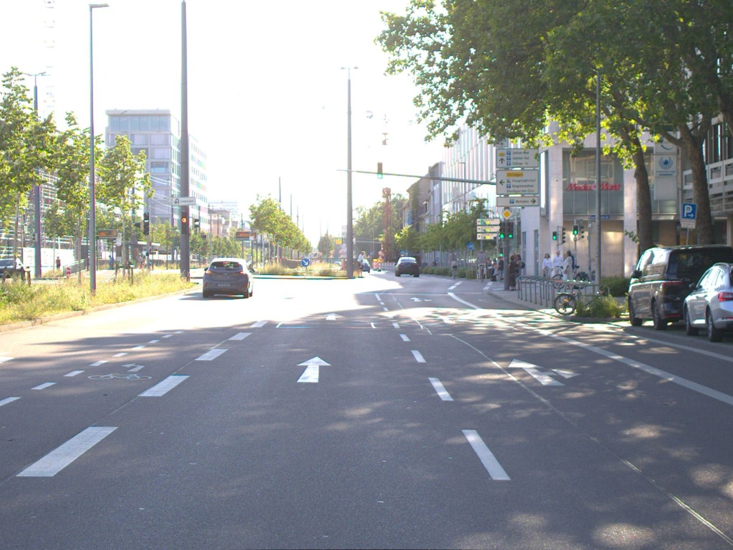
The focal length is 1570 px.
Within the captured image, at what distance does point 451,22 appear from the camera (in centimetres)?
5419

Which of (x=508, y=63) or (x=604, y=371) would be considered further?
(x=508, y=63)

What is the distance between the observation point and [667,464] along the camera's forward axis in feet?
38.5

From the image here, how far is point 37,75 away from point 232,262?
18.7 m

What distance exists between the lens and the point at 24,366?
20.1 metres

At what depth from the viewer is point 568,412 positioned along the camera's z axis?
15688mm

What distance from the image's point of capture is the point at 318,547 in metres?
8.17

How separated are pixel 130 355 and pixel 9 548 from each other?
48.8ft

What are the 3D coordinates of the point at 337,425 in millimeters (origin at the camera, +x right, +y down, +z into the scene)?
(-255, 1323, 13926)

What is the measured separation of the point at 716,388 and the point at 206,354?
25.9 feet

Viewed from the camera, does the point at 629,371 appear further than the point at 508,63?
No

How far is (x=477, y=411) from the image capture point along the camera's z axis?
15.3 metres

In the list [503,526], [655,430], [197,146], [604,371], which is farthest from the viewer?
[197,146]

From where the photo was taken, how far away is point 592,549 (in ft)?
26.9

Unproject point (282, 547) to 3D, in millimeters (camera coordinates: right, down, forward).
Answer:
(-433, 1396, 8091)

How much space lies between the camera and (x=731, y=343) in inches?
1133

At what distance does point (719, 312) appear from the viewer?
30205mm

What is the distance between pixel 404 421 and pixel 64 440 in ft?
10.9

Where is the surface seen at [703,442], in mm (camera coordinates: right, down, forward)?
(2831, 1393, 13200)

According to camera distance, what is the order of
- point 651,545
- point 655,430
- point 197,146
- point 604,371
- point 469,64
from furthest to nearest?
point 197,146 > point 469,64 > point 604,371 > point 655,430 > point 651,545

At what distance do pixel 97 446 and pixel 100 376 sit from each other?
6.70m

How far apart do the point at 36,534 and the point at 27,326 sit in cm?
2241

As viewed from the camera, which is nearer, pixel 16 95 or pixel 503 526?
pixel 503 526
